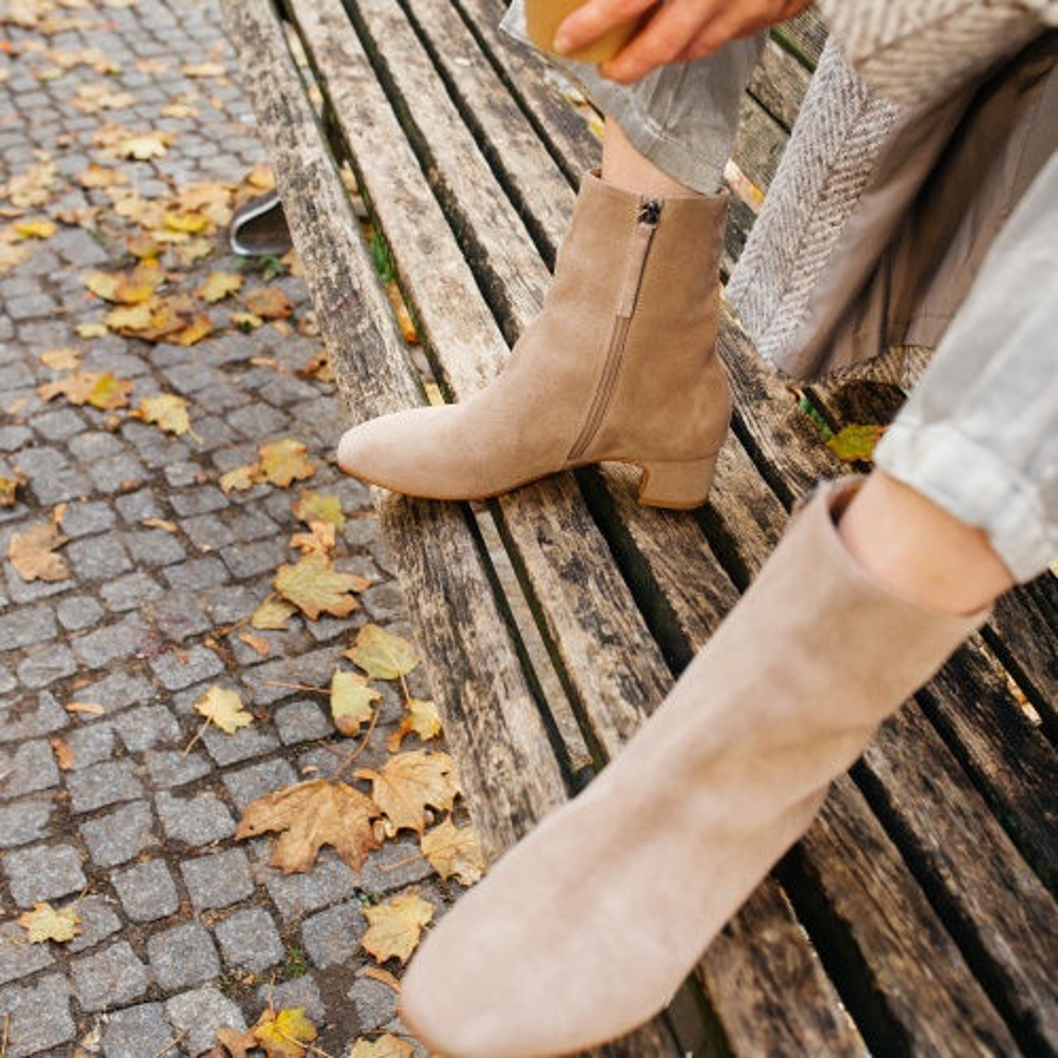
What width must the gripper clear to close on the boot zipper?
0.01 m
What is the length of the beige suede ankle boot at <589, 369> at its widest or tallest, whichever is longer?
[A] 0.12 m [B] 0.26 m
B
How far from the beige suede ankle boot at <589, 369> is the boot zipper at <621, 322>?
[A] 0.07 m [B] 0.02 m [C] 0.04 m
C
